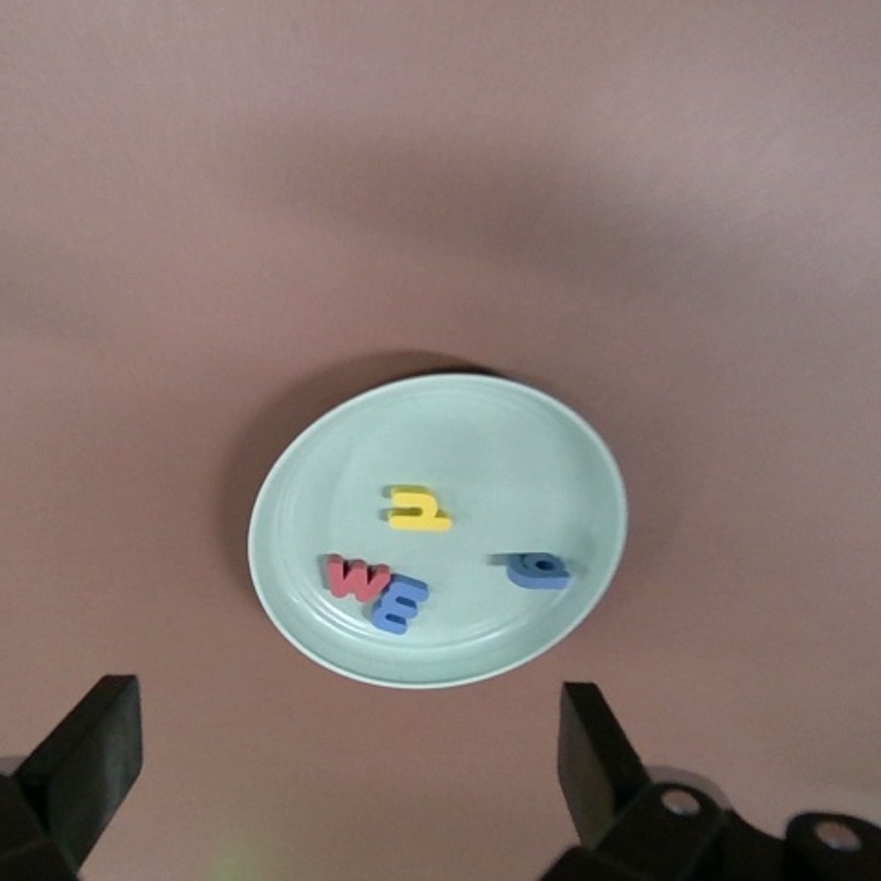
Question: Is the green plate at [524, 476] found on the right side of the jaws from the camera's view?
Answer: Yes.

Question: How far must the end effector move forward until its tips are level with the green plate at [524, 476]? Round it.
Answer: The green plate at [524, 476]: 23 cm.

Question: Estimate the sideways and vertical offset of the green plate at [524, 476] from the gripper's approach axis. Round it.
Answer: Shift 8 cm to the right and 3 cm up.

